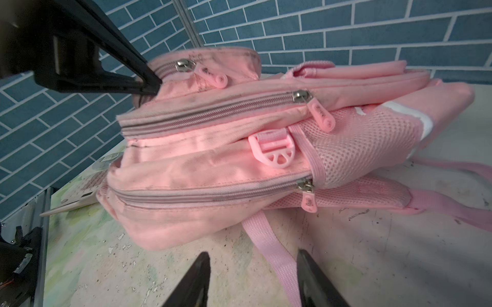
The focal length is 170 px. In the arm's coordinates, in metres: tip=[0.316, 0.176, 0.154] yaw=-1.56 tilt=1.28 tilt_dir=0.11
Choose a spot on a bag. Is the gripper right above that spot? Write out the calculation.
Bag: at (239, 144)
Spot straight below the gripper: (288, 304)
Offset right in the picture ≈ -0.004 m
Offset up in the picture ≈ 0.082 m
Picture right, in the arm's axes = (cos(yaw), sin(yaw)) = (cos(-1.56), sin(-1.56)) = (0.011, -1.000)
Picture up, in the arm's axes = (-sin(yaw), cos(yaw)) = (1.000, 0.011)
Move = offset right × picture right + offset up × picture up = -0.004 × (0.011, -1.000) + 0.082 × (1.000, 0.011) = (0.082, 0.005) m
Goal = tip + move = (0.316, 0.176) + (0.082, 0.005) = (0.398, 0.181) m
Distance to move = √(0.082² + 0.005²) = 0.082 m
Lined up (within 0.02 m)? 0.082 ≥ 0.02, so no
